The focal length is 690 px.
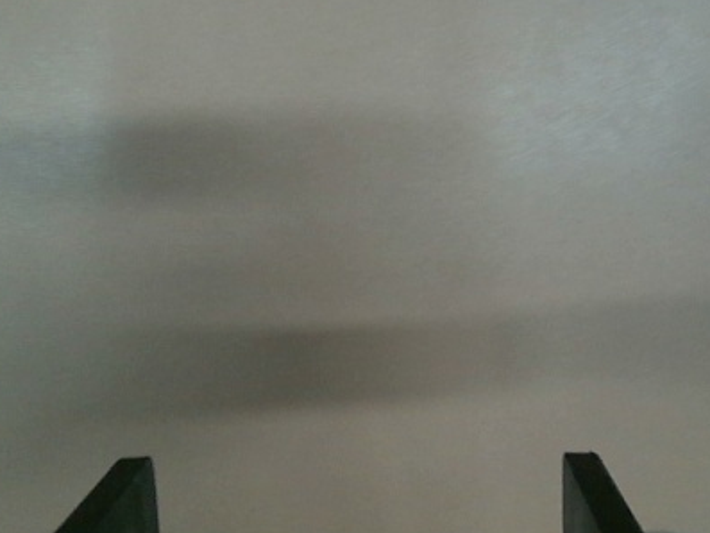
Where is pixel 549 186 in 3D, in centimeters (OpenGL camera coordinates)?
(7.5, 3.1, -26.0)

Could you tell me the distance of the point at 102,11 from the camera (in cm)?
25.9

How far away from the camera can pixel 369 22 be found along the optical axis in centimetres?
25.3

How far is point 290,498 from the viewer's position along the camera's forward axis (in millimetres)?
291

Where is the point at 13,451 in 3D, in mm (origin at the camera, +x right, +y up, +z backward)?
(-138, -74, -296)

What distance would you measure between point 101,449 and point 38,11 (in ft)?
0.568

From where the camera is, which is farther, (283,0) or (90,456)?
(90,456)

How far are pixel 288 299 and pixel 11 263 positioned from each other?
110 mm

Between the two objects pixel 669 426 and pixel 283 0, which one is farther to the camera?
pixel 669 426

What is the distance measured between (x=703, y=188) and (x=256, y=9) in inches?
7.22

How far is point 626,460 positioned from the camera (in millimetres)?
278

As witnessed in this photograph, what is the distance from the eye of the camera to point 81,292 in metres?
0.281

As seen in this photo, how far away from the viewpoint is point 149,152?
0.880 feet

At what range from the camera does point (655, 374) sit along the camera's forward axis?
27.1cm

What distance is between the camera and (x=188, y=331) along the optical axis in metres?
0.281

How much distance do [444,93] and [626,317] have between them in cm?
11.3

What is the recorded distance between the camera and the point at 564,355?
0.892 feet

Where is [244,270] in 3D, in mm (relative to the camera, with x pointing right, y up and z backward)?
(-43, -1, -275)

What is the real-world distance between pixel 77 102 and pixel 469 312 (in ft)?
0.559

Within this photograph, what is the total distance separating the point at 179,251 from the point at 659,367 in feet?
0.637

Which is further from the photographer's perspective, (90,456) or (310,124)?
(90,456)
